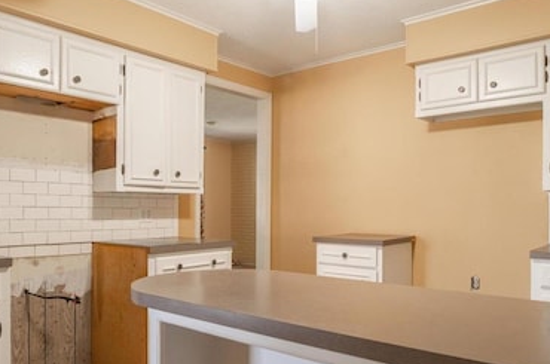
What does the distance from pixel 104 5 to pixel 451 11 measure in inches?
89.4

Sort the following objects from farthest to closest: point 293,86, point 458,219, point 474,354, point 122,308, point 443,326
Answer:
point 293,86 → point 458,219 → point 122,308 → point 443,326 → point 474,354

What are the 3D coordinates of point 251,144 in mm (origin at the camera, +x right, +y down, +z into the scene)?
(-423, -652, 8681)

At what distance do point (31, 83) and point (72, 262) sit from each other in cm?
122

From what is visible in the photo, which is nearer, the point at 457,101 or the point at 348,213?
the point at 457,101

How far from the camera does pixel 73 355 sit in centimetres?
320

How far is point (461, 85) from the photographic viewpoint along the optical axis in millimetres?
3362

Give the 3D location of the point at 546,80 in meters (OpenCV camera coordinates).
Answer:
(1.65, -0.61, 3.05)

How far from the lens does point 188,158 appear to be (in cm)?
362

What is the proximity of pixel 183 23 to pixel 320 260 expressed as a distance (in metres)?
2.03

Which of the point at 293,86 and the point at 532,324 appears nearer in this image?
the point at 532,324

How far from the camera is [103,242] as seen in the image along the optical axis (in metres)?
3.26

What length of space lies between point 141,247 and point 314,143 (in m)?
2.14

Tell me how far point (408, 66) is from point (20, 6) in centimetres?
269

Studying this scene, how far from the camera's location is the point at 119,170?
318 cm

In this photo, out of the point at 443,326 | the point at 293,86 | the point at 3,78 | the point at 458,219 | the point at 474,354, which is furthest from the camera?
the point at 293,86

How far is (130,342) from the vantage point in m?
3.01

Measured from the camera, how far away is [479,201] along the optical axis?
11.8ft

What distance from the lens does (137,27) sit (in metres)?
3.22

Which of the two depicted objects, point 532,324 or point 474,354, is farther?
point 532,324

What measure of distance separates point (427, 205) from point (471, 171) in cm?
42

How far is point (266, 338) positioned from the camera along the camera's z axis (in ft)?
3.25

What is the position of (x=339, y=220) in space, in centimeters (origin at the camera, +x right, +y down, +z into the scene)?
(58, 35, 434)
